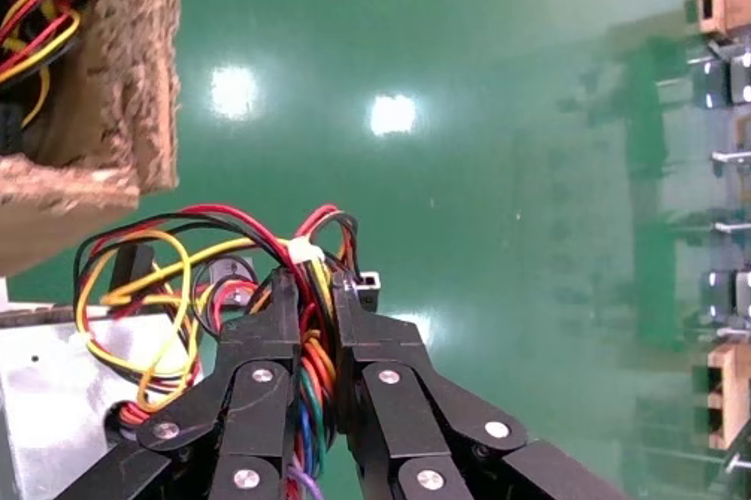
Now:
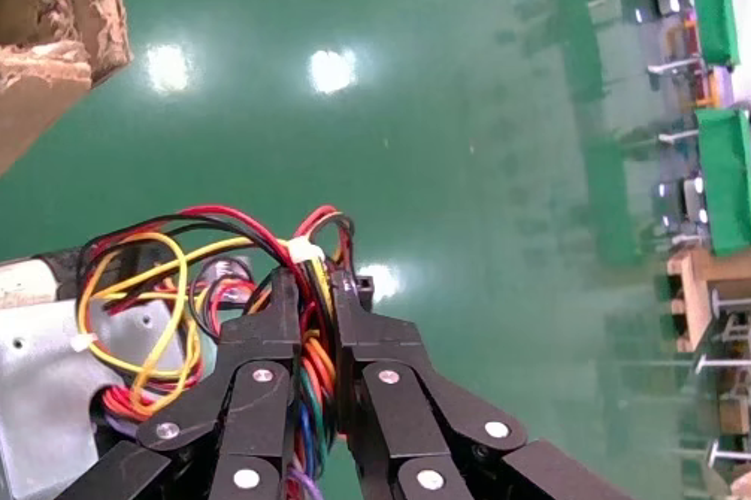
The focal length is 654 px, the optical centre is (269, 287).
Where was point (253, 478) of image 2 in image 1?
on the gripper
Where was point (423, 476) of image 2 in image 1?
on the gripper
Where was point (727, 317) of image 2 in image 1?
out of view
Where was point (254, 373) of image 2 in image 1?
on the gripper
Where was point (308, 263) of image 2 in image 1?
on the gripper
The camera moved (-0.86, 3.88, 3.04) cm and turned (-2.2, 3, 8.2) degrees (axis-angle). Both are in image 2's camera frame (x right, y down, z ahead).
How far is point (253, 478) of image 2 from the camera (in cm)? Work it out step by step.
Same point in image 1: it moves with the camera, so can't triangulate
Estimated depth ≈ 8.8 cm
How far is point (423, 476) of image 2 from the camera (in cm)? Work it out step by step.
Same point in image 1: it moves with the camera, so can't triangulate
Estimated depth ≈ 8.8 cm
